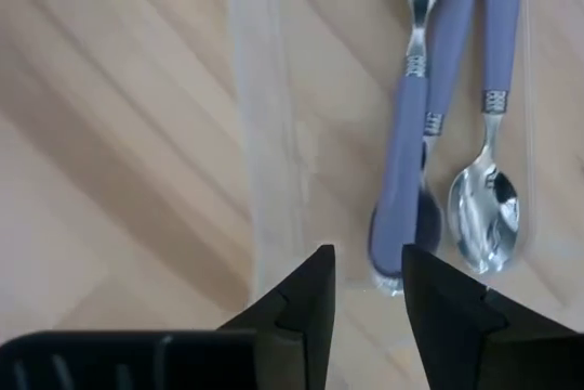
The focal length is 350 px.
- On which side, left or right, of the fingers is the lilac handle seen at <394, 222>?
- right
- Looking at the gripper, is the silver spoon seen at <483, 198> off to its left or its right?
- right
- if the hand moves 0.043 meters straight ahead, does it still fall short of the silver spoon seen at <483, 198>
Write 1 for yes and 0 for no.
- 1
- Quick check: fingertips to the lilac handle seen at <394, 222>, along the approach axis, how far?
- 5.7 centimeters
